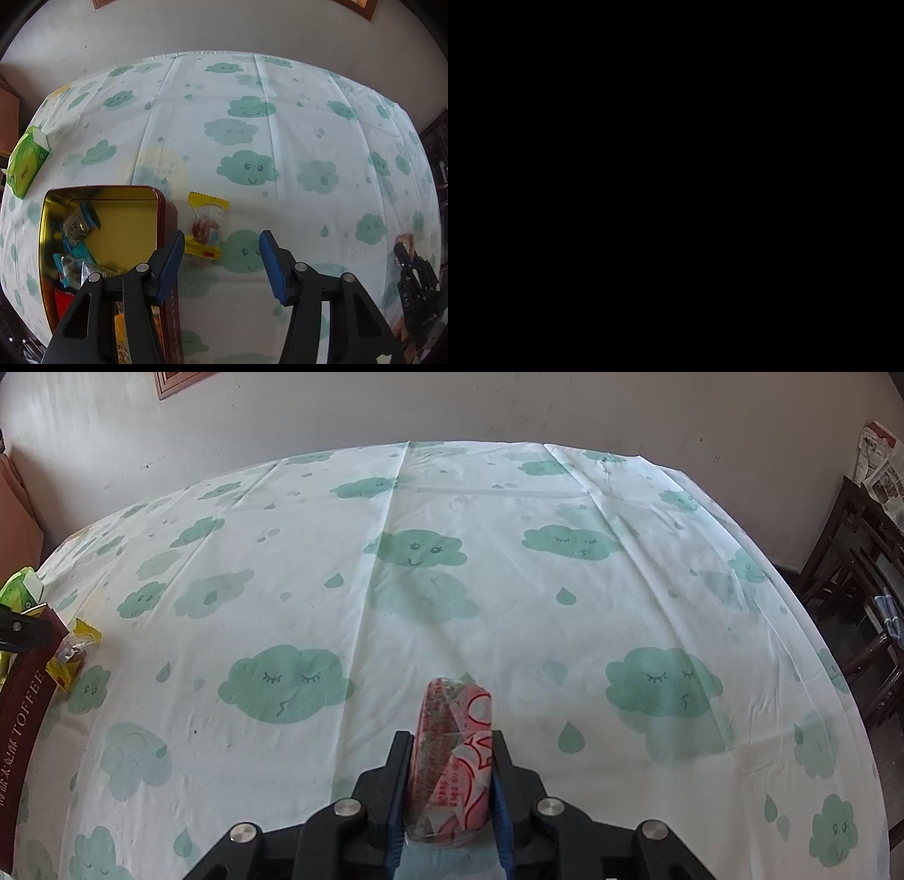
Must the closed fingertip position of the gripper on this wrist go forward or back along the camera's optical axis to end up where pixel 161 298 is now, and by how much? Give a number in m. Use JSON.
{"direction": "back", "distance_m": 0.067}

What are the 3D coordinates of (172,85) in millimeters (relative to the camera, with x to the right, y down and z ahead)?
(-86, -177, 245)

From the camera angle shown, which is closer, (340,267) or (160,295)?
(160,295)

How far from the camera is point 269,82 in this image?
0.249 meters

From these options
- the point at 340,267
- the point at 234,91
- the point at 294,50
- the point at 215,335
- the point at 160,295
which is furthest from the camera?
the point at 294,50

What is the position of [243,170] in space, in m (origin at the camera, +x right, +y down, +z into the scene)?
(0.023, -0.021, 0.193)

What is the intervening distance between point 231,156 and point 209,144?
0.105 ft

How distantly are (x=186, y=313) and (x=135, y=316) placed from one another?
12.7cm

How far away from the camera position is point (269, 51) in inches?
28.98

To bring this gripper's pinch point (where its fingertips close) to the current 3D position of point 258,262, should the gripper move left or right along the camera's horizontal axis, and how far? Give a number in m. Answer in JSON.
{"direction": "right", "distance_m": 0.036}

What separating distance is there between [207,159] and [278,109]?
0.135 metres

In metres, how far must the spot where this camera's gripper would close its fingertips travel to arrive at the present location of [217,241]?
0.022

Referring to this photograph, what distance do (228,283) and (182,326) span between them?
71 mm

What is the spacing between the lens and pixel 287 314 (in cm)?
14.0

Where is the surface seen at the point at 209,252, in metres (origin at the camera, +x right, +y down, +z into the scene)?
(-0.013, 0.057, 0.153)

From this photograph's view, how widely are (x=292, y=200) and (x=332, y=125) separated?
15.5 centimetres

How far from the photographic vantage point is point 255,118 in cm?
22.0

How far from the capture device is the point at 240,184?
0.616 ft

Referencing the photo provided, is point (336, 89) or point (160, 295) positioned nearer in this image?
point (160, 295)

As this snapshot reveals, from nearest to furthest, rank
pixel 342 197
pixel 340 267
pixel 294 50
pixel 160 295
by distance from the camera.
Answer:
pixel 160 295, pixel 340 267, pixel 342 197, pixel 294 50

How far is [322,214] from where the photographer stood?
17.6 cm

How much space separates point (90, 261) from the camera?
15.0 cm

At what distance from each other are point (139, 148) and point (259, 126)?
163 millimetres

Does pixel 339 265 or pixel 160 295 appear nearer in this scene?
pixel 160 295

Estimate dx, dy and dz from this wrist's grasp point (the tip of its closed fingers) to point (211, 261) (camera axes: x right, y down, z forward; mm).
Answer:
(-12, 36, 30)

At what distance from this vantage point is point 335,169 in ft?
0.641

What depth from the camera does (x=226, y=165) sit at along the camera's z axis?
195mm
